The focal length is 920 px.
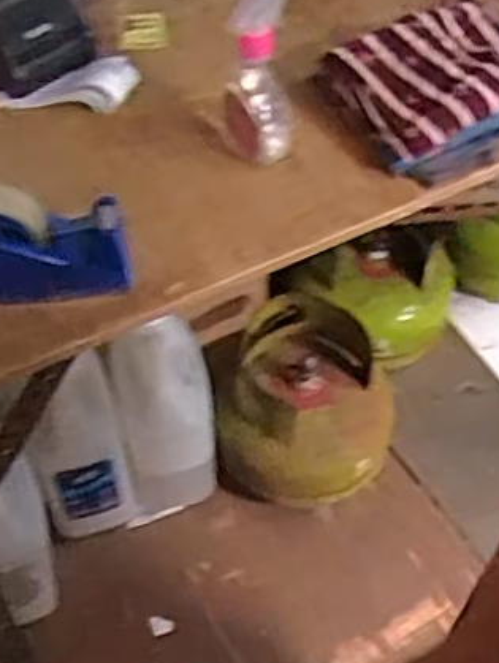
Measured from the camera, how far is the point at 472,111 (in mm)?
922

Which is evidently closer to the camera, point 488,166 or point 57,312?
point 57,312

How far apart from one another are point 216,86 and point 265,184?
19.4 cm

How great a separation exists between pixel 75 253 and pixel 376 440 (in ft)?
1.982

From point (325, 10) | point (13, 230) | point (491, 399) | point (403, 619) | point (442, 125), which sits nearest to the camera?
point (13, 230)

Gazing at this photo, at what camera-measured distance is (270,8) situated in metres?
0.843

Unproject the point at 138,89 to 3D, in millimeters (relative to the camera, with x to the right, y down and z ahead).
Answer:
(-122, -267, 1018)

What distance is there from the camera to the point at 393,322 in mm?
1370

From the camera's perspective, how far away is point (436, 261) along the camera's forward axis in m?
1.367

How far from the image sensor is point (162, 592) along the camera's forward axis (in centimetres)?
130.3

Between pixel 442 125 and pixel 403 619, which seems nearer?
pixel 442 125

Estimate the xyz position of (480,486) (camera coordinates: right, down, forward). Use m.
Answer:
(0.351, 0.235, 1.383)

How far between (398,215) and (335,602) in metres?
0.615

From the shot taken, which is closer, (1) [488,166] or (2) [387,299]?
(1) [488,166]

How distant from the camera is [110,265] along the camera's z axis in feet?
2.786

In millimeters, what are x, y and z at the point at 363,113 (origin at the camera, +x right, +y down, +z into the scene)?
(119, -228, 955)

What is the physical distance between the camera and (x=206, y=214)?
3.030 ft

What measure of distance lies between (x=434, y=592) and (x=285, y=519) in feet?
0.773

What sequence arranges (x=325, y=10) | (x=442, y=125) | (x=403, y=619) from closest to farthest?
1. (x=442, y=125)
2. (x=325, y=10)
3. (x=403, y=619)

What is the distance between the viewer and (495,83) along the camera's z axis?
3.056 ft

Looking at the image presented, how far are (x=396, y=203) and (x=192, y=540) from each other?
64.0 cm

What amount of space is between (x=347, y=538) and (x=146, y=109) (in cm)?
68.6

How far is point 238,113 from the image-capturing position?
942 mm
